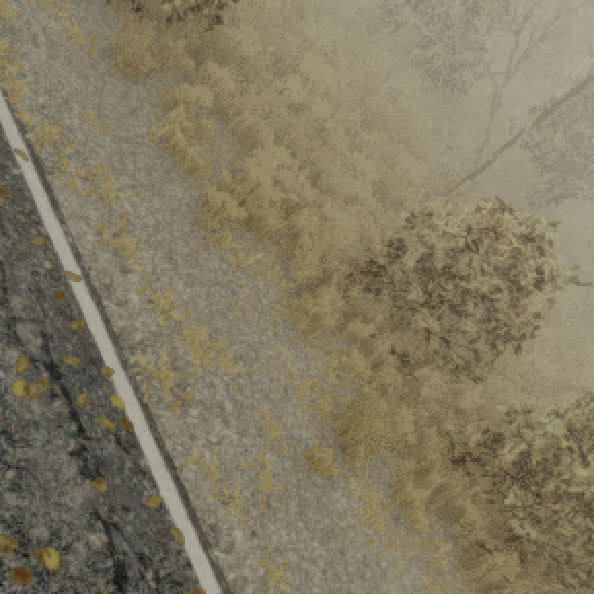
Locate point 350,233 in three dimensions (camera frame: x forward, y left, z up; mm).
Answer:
(9267, -670, 833)

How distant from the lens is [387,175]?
1123 centimetres

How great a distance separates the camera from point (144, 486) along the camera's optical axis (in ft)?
16.6

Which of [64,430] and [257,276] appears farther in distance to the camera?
[257,276]

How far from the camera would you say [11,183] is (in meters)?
5.94

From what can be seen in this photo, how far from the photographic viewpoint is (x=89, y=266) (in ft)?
20.3

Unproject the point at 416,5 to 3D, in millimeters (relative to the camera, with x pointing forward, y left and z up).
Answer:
(15859, -2533, 6460)

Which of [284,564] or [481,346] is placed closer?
[284,564]

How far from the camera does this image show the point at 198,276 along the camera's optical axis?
7.25 m

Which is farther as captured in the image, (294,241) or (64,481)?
(294,241)

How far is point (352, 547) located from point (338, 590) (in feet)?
1.74

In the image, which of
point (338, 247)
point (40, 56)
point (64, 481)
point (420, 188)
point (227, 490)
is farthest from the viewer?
point (420, 188)

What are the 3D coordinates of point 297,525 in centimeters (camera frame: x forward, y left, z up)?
(615, 2, -218)

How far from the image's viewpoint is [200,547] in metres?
5.11

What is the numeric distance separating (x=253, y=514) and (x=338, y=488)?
4.09 ft

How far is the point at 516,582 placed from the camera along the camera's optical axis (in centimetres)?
756

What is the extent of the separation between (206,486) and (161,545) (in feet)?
2.86

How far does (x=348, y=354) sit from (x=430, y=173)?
5.71 m

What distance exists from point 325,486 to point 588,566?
149 inches

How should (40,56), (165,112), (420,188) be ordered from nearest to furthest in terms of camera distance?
(40,56)
(165,112)
(420,188)

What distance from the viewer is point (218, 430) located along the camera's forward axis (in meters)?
6.16

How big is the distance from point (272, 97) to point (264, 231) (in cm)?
277

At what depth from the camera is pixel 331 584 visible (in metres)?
6.02
